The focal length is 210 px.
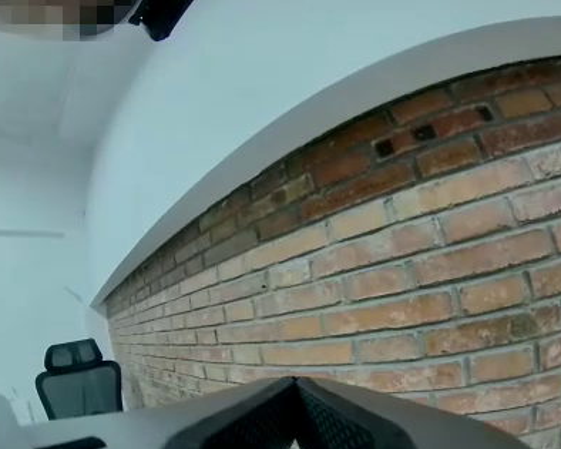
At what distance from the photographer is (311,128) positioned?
1.247ft

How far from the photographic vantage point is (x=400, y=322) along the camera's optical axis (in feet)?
0.978

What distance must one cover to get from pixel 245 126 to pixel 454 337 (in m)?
0.502

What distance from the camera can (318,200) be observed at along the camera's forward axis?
437 millimetres

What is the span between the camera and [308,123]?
36.5cm

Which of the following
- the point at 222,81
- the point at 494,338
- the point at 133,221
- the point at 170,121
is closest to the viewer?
the point at 494,338

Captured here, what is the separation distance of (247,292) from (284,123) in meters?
0.383

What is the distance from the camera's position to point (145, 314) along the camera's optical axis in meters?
0.917

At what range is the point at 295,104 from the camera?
32.8 cm

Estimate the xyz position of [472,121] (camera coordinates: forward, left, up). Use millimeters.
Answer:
(283, -314, 192)

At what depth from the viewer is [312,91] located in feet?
1.025

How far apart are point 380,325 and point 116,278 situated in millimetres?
1254

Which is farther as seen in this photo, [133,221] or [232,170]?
[133,221]

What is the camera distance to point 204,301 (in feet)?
2.037

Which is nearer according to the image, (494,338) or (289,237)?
(494,338)

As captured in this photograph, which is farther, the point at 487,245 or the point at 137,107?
the point at 137,107

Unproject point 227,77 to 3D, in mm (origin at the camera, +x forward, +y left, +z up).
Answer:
(469, 125, 341)

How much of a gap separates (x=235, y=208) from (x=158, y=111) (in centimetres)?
51.5

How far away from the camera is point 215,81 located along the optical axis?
19.57 inches

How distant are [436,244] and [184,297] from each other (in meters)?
0.742

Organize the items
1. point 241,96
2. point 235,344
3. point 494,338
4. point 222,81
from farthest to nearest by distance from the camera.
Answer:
point 235,344 → point 222,81 → point 241,96 → point 494,338

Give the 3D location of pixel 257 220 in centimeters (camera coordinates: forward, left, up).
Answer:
(53.0, 5.7, 1.1)

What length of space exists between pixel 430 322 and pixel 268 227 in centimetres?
38.2
